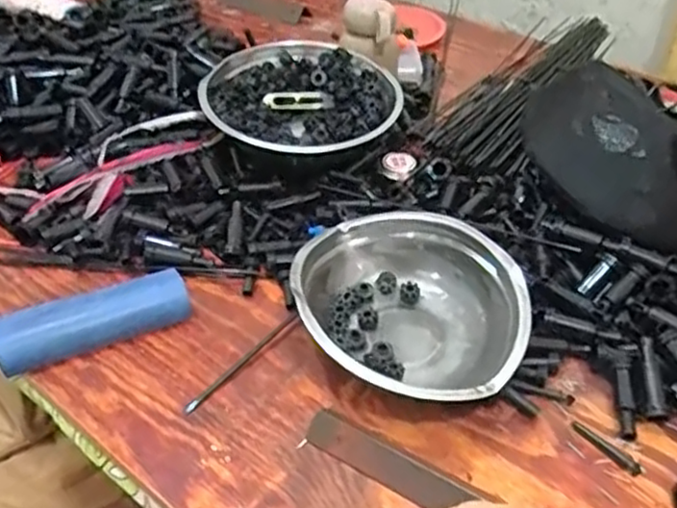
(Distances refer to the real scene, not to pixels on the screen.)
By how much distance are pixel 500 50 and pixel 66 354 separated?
85.5cm

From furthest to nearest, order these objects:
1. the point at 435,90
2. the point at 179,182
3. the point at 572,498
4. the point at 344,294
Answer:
1. the point at 435,90
2. the point at 179,182
3. the point at 344,294
4. the point at 572,498

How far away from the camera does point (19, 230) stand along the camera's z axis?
0.694 m

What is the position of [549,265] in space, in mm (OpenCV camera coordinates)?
(203, 11, 651)

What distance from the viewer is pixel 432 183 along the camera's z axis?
753mm

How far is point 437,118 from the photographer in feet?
2.903

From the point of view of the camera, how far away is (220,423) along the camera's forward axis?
21.15 inches

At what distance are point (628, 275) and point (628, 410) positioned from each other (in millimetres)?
137

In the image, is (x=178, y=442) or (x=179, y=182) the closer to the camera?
(x=178, y=442)

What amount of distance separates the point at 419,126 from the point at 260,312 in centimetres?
37.2

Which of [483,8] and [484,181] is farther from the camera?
[483,8]

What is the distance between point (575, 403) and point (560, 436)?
0.120 feet

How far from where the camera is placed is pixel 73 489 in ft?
3.092

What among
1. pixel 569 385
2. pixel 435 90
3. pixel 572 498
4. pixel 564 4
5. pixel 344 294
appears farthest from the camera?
pixel 564 4

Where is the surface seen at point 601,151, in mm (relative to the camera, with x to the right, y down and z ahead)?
(259, -101, 669)

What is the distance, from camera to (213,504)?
48.3 cm

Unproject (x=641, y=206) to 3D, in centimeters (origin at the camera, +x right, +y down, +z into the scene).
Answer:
(29.1, -4.6, 65.2)

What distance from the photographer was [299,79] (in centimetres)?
84.2

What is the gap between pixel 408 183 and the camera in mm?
757

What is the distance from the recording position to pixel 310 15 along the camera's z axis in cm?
119.4

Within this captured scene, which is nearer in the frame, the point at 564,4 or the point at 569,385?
the point at 569,385

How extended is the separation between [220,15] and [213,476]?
88.1 centimetres

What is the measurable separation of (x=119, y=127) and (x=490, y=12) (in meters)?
1.602
